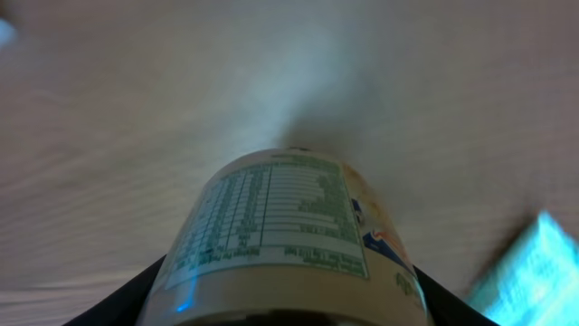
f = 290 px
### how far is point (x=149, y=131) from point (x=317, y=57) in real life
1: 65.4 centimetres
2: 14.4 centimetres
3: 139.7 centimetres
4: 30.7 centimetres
2: 14.4 centimetres

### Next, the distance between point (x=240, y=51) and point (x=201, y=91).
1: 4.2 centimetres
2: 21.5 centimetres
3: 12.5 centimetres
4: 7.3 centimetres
1: 4.2 centimetres

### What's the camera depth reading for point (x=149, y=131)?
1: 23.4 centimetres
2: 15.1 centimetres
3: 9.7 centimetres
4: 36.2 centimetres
1: 23.4 centimetres

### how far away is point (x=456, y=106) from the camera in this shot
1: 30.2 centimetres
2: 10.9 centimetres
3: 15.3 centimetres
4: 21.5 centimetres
4: 21.5 centimetres

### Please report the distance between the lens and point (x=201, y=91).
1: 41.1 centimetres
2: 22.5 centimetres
2: 22.5 centimetres

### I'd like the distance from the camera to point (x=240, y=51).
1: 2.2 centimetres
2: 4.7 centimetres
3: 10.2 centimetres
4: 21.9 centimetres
4: 21.9 centimetres

